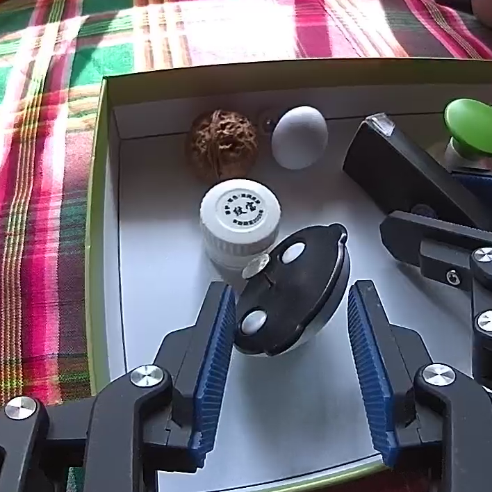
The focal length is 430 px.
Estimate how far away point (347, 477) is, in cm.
8.1
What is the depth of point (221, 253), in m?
0.137
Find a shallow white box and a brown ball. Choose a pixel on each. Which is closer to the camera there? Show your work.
Shallow white box: at (292, 429), depth ≈ 11.5 cm
Brown ball: at (222, 140), depth ≈ 15.4 cm
Compare the depths: 11.5 < 15.4
Closer: shallow white box
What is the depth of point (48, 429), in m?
0.063
